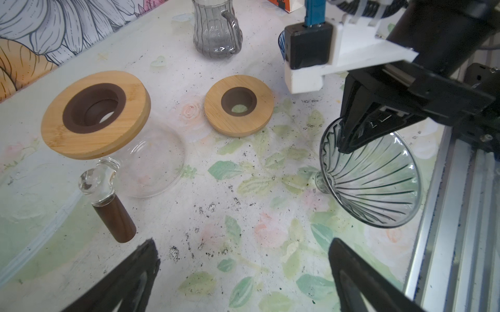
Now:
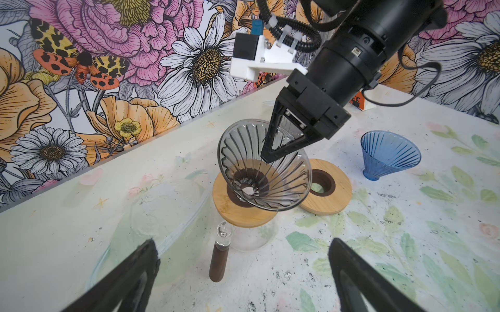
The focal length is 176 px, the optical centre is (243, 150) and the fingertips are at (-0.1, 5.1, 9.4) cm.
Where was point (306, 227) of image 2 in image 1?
[229, 154]
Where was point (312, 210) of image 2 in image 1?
[232, 133]
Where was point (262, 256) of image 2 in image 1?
[183, 197]
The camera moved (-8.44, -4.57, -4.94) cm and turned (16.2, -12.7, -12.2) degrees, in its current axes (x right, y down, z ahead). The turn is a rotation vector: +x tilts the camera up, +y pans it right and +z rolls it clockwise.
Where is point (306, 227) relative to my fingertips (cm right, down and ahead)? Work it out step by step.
Match in image 1: (229, 154)
Lens distortion: small
Without the rotation = (229, 154) rotated by (-16.2, 12.7, 12.2) degrees = (262, 207)
Shift in x = 262 - 306 = -44 px
Pixels from centre = 262 - 243 = 19 px
Depth = (focal length × move right - pixels from centre × move ahead) / shift = (176 × (-8.44) - 19 × (-4.94)) / (-44) = (-1485.44 - (-93.86)) / (-44) = -1391.58 / (-44) = 31.6 cm
Right of the camera ≈ 11.2 cm
Down from the camera ≈ 13.1 cm
From the fingertips = (right, down, depth) - fingertips = (11.2, 13.1, 31.6) - (-0.1, 5.1, 9.4) = (11.3, 8.0, 22.2) cm
Between the fingers? no
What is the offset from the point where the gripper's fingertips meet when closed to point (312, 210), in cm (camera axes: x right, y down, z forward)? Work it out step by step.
Match in image 1: (232, 133)
Lens distortion: small
Without the rotation = (232, 133) rotated by (-16.2, 12.7, 12.2) degrees = (270, 185)
Shift in x = 270 - 312 = -42 px
Pixels from centre = 270 - 243 = 27 px
Depth = (focal length × move right - pixels from centre × move ahead) / shift = (176 × (-8.44) - 27 × (-4.94)) / (-42) = (-1485.44 - (-133.38)) / (-42) = -1352.06 / (-42) = 32.2 cm
Right of the camera ≈ 12.5 cm
Down from the camera ≈ 10.3 cm
From the fingertips = (right, down, depth) - fingertips = (12.5, 10.3, 32.2) - (-0.1, 5.1, 9.4) = (12.6, 5.2, 22.8) cm
Between the fingers? no
